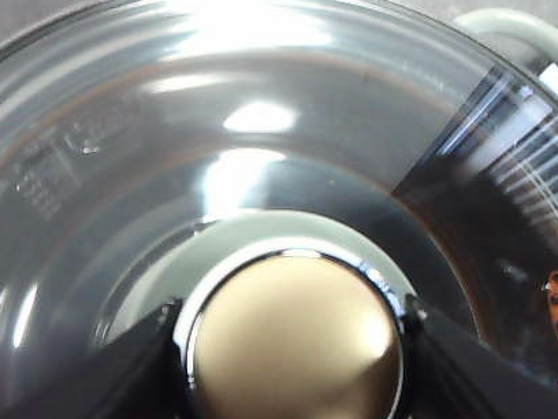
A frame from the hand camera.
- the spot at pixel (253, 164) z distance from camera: 0.204 metres.
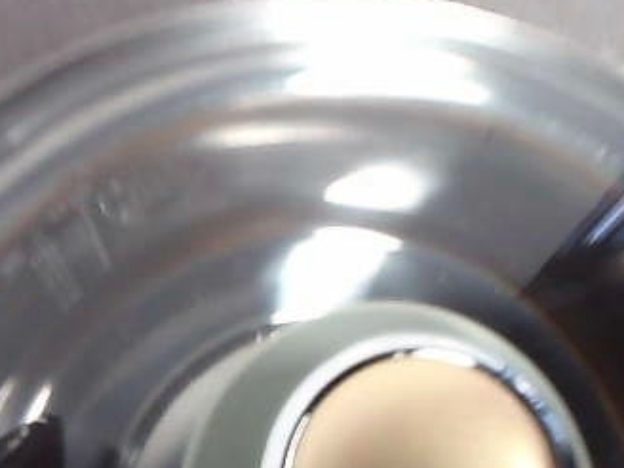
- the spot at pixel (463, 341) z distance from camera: 0.132 metres.
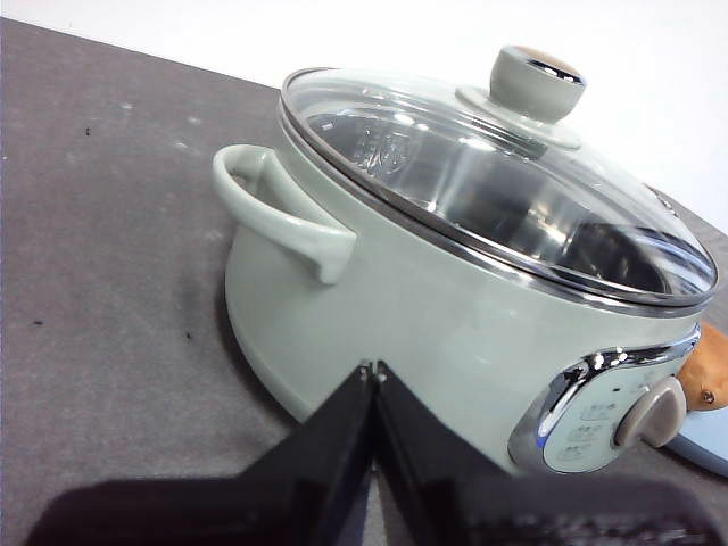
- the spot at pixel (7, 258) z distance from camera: 0.293 metres.
